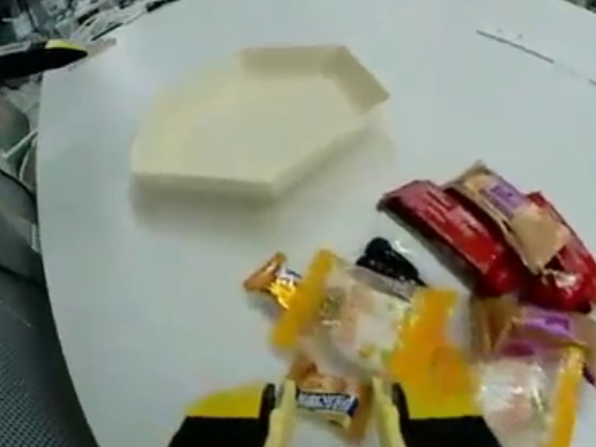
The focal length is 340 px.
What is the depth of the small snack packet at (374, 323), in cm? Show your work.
Actual span ≈ 7.1 cm
Edge pixels: (292, 297), (439, 344)
Apparent span = √((439 - 292)² + (344 - 297)²) = 154 px
Distance from the camera = focal length × actual span / apparent span = 340 × 7.1 / 154 = 15.7 cm
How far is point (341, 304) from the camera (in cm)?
14.9
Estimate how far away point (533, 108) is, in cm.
27.1
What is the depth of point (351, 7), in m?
0.493
